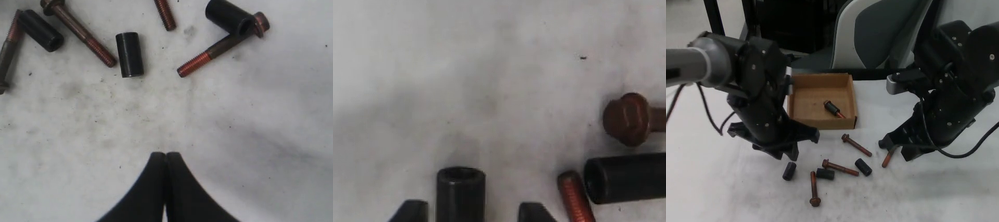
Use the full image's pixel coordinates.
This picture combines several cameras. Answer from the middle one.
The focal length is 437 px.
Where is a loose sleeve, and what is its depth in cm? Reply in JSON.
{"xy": [460, 219], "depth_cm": 14.9}
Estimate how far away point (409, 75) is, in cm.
15.4
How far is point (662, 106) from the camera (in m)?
0.176
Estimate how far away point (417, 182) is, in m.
0.160
